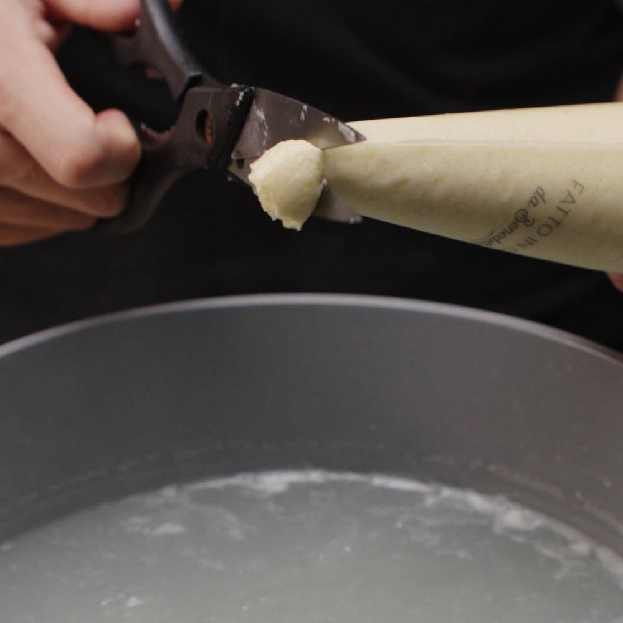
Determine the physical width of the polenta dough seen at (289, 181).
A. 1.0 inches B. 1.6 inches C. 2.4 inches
A.
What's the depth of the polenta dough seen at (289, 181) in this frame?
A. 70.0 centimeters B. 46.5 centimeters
B.
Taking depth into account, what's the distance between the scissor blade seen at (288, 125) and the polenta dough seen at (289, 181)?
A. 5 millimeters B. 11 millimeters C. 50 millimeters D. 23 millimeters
D.
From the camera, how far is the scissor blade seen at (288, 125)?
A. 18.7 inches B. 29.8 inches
A.
